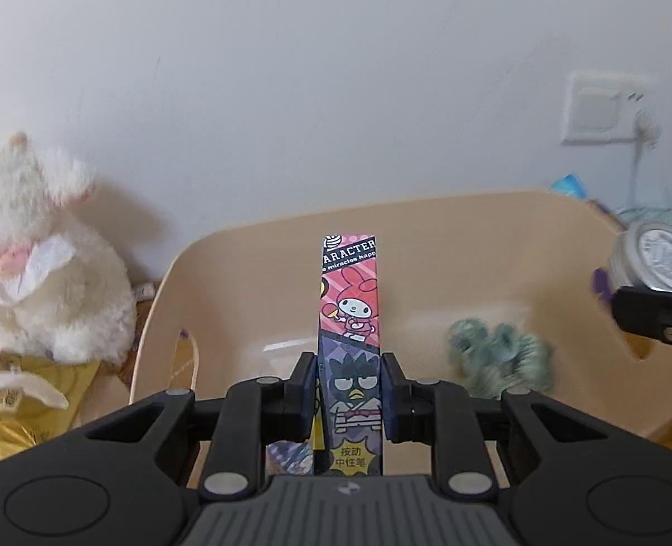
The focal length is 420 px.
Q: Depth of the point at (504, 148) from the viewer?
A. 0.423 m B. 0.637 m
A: A.
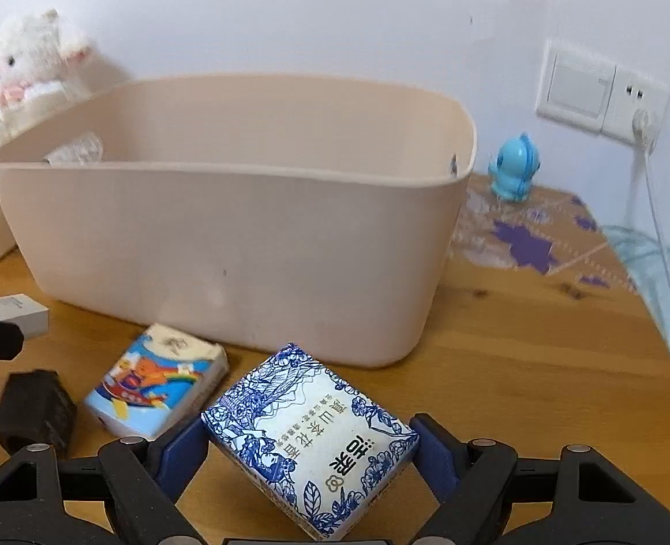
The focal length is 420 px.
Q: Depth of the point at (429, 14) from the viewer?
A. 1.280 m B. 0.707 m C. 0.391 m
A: C.
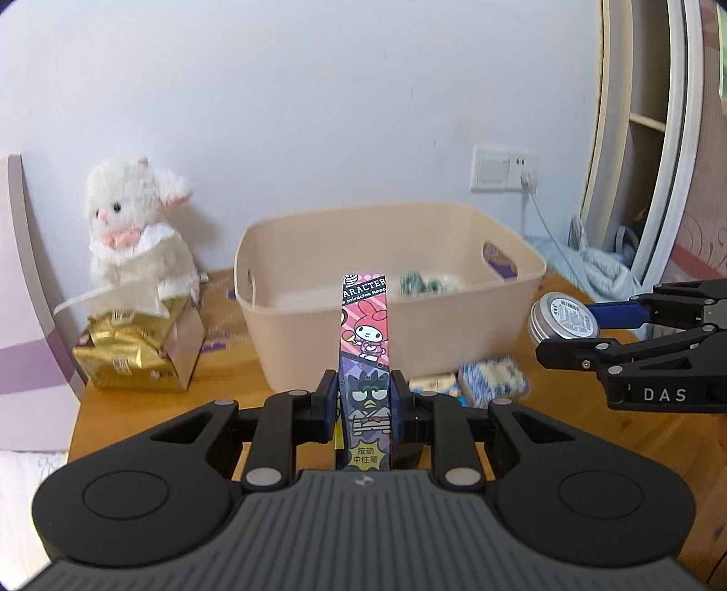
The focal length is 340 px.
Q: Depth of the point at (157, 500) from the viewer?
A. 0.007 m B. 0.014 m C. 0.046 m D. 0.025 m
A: C.
